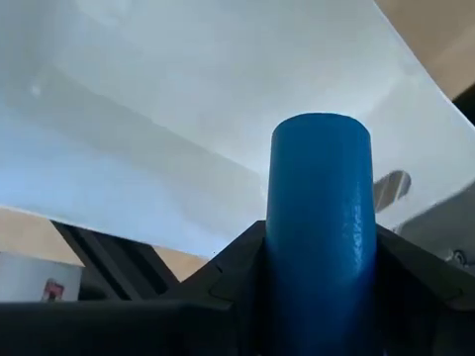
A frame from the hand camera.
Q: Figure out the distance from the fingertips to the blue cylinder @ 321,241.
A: It's 3.5 centimetres.
